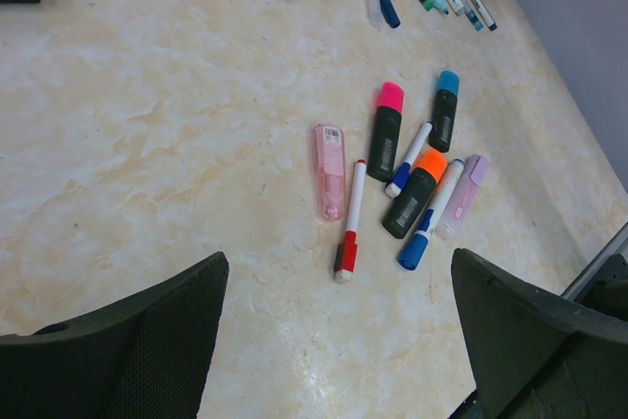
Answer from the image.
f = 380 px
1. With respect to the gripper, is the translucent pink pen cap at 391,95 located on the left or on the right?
right
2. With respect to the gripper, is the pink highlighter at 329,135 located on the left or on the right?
left
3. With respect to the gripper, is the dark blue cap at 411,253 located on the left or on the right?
right
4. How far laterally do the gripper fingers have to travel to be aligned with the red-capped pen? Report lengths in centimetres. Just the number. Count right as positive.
0.4
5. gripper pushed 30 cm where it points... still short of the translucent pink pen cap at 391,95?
no
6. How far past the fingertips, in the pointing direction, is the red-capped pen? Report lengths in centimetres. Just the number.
8.6
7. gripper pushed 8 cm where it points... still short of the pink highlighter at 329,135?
yes
